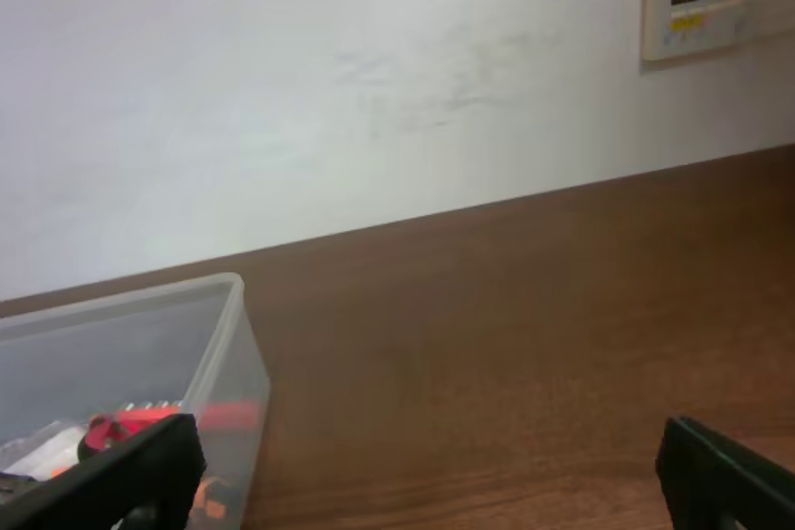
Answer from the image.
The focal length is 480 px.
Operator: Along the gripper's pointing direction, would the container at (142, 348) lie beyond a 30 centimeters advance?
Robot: no
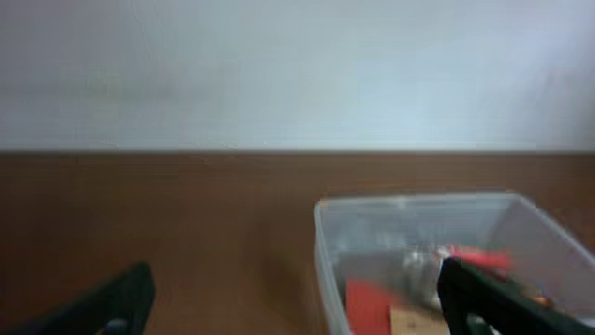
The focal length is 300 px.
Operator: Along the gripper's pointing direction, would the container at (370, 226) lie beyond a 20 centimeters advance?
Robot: yes
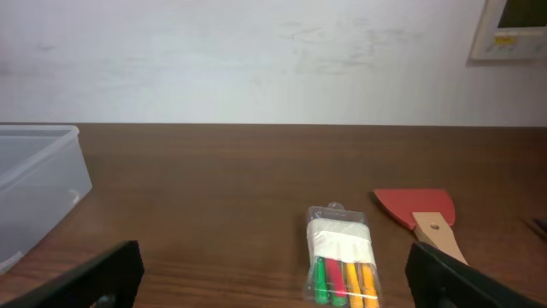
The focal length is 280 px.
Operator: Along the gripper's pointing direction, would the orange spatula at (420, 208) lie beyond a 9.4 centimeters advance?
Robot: yes
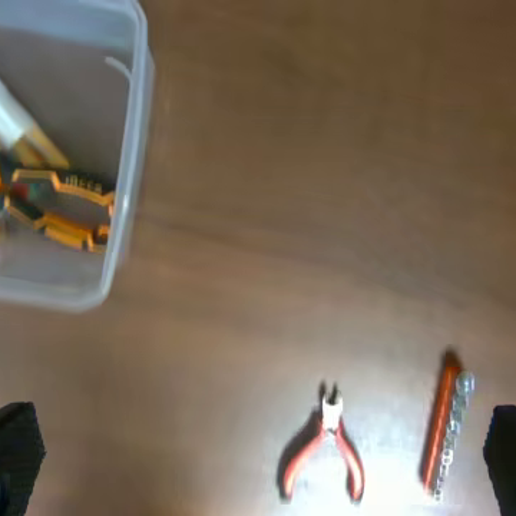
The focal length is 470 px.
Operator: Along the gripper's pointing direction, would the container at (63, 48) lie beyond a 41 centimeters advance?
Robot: no
